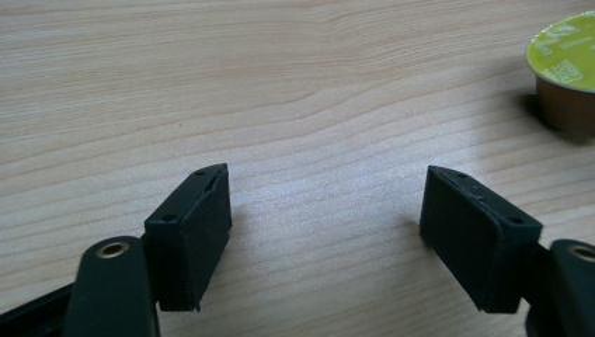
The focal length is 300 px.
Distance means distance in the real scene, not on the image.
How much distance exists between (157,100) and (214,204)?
0.080 meters

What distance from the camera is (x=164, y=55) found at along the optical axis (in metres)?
0.148

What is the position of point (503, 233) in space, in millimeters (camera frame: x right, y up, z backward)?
(42, -13, -61)

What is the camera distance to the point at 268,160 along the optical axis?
0.119m

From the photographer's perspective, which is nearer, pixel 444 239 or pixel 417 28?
pixel 444 239

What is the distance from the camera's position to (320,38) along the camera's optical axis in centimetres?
15.5

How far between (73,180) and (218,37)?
93 mm

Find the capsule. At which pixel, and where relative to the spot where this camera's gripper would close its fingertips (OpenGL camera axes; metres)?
(566, 69), offset (0.095, 0.045, -0.006)

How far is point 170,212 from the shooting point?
0.210 ft

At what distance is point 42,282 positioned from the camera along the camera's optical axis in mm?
96

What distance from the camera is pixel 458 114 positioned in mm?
132

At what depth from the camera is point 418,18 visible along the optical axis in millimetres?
164

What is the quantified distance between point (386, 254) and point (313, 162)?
0.043 metres

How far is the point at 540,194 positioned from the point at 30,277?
17.9 cm

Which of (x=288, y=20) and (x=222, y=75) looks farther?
(x=288, y=20)

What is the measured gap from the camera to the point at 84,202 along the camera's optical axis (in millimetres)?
109

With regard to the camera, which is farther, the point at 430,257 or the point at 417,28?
the point at 417,28

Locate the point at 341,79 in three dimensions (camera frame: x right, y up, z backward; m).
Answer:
(0.021, 0.041, -0.141)
